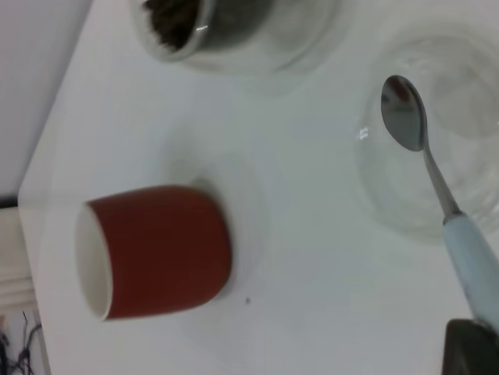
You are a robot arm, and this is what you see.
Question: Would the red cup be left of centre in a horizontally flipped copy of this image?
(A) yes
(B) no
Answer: (B) no

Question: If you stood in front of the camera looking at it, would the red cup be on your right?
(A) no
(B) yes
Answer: (B) yes

